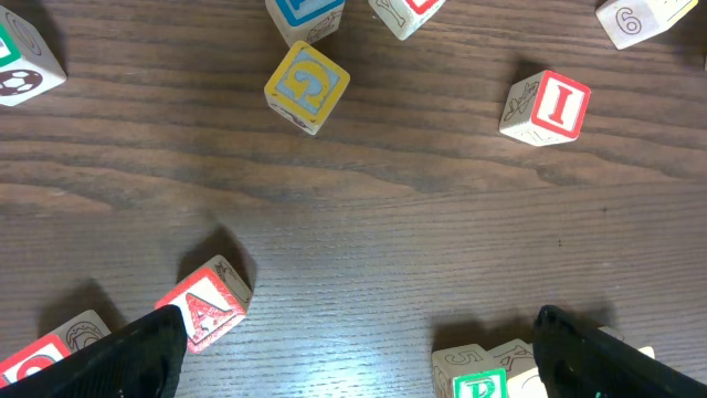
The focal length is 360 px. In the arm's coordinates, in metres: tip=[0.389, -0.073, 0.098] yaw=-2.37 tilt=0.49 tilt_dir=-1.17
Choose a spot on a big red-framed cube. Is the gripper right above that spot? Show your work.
Big red-framed cube: at (48, 349)
Going straight down, the gripper lands at: (318, 259)
Offset right in the image ≈ -0.117 m
Offset up in the image ≈ -0.031 m
Image right, in the arm's axes = (cos(yaw), sin(yaw)) = (cos(-2.37), sin(-2.37)) = (-0.717, -0.697)
Image up, in the arm's axes = (-sin(yaw), cos(yaw)) = (0.697, -0.717)
Move = offset right × image right + offset up × image up = -0.117 × (-0.717, -0.697) + (-0.031) × (0.697, -0.717) = (0.062, 0.104) m
Goal = tip + move = (0.389, -0.073) + (0.062, 0.104) = (0.451, 0.031) m
Distance to move = √(0.062² + 0.104²) = 0.121 m
Lined up (within 0.02 m)? 0.121 ≥ 0.02, so no
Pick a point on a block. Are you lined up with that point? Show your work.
Block: at (307, 83)
Going straight down, the gripper lands at: (318, 259)
Offset right in the image ≈ -0.009 m
Offset up in the image ≈ 0.087 m
Image right, in the arm's axes = (cos(yaw), sin(yaw)) = (cos(-2.37), sin(-2.37)) = (-0.717, -0.697)
Image up, in the arm's axes = (-sin(yaw), cos(yaw)) = (0.697, -0.717)
Move = offset right × image right + offset up × image up = -0.009 × (-0.717, -0.697) + 0.087 × (0.697, -0.717) = (0.067, -0.056) m
Goal = tip + move = (0.389, -0.073) + (0.067, -0.056) = (0.456, -0.129) m
Distance to move = √(0.067² + (-0.056)²) = 0.087 m
Lined up (within 0.02 m)? 0.087 ≥ 0.02, so no
